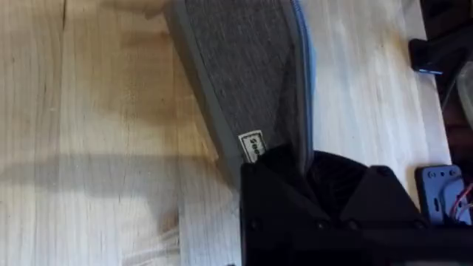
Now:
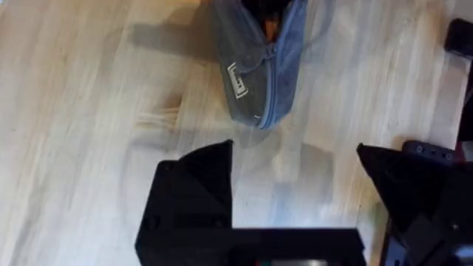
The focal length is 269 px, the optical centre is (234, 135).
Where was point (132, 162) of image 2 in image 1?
out of view
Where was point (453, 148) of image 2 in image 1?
[450, 161]
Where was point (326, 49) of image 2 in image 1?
[318, 97]
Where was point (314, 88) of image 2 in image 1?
[322, 144]
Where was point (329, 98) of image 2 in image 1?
[339, 151]
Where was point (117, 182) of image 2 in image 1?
out of view
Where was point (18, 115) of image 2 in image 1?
out of view
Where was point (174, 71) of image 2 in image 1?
[156, 178]
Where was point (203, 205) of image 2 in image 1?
on the gripper
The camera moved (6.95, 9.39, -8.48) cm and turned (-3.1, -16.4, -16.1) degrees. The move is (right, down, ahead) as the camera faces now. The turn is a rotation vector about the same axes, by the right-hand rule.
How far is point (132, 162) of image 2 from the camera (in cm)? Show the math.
In image 1: out of view, so can't triangulate
Estimated depth ≈ 32.3 cm
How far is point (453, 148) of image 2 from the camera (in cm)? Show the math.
In image 1: (450, 161)
Lens distortion: small
Without the rotation = (450, 161) rotated by (3.1, 16.4, 16.1) degrees = (593, 245)
Shift in x = 593 − 453 = 140 px
Pixels from centre = 593 − 234 = 359 px
Depth = (focal length × move right − pixels from centre × move ahead) ÷ shift = (269 × 6.95 − 359 × (-8.48)) ÷ 140 = (1869.55 − (-3044.32)) ÷ 140 = 4913.87 ÷ 140 = 35.1 cm
